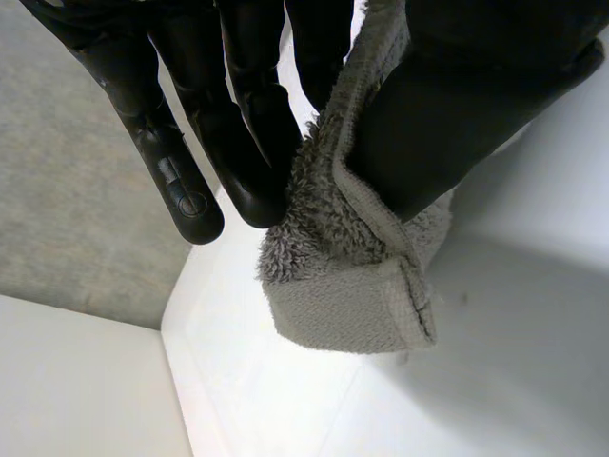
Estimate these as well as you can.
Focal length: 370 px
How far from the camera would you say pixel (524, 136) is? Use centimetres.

23.2 centimetres

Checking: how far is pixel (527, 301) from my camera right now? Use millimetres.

199 millimetres

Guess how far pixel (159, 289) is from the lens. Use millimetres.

735 millimetres

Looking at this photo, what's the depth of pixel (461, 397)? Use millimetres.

210 millimetres

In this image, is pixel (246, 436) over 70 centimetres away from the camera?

No

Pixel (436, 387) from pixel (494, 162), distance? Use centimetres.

14.8 centimetres

